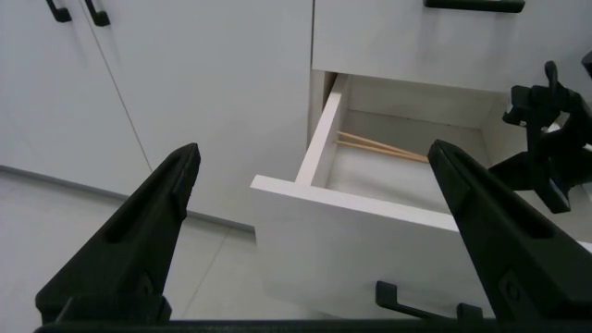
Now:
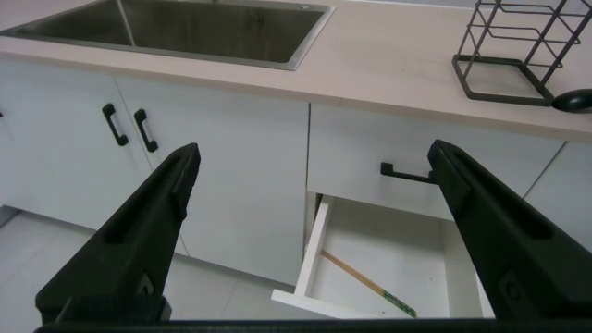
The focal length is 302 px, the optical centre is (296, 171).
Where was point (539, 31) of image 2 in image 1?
out of view
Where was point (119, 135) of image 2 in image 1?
[58, 8]
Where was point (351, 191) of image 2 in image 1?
[375, 62]
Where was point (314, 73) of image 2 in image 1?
out of view
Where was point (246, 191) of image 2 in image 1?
[229, 83]
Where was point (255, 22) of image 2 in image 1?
out of view
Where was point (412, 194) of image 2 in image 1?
[464, 54]
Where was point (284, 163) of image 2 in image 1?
[279, 21]
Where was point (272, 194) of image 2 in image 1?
[263, 84]
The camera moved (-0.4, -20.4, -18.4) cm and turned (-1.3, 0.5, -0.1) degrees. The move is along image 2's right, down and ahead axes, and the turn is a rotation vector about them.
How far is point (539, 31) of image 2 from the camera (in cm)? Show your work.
In image 1: out of view, so can't triangulate
Depth by eye ≈ 73.0 cm
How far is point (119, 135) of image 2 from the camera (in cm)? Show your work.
In image 1: (58, 8)
Lens distortion: small
With the camera's turn undone = (58, 8) rotated by (1.3, -0.5, 0.1) degrees = (51, -3)
Shift in y = -3 - 135 = -138 px
Pixels from centre = -3 - 171 = -174 px
Depth = (focal length × move down - pixels from centre × move ahead) / shift = (302 × (-20.4) - (-174) × (-18.4)) / (-138) = (-6160.8 - 3201.6) / (-138) = -9362.4 / (-138) = 67.8 cm
